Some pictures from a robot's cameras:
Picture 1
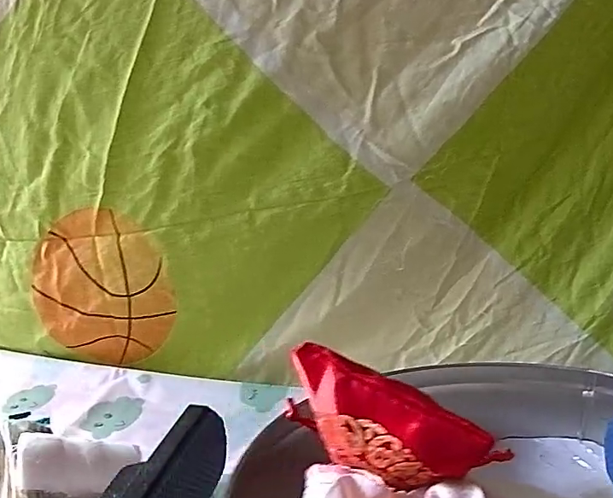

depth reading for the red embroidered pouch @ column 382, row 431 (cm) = 18.3
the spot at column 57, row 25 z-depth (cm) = 37.8
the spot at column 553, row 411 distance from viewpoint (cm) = 30.0
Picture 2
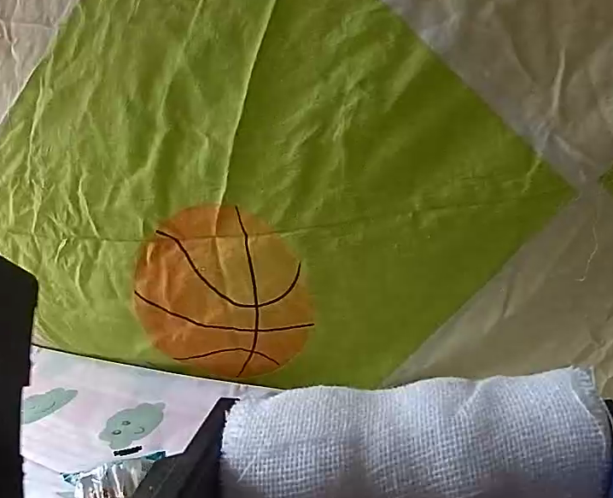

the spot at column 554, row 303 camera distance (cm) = 32.5
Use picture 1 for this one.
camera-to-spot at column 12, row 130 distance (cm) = 40.1
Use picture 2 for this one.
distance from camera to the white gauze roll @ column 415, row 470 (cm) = 8.8
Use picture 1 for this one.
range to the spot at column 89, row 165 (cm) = 39.3
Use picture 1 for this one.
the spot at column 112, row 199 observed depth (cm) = 39.7
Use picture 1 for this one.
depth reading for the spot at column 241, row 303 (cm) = 41.8
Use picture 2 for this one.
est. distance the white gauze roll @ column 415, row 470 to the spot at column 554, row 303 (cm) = 28.0
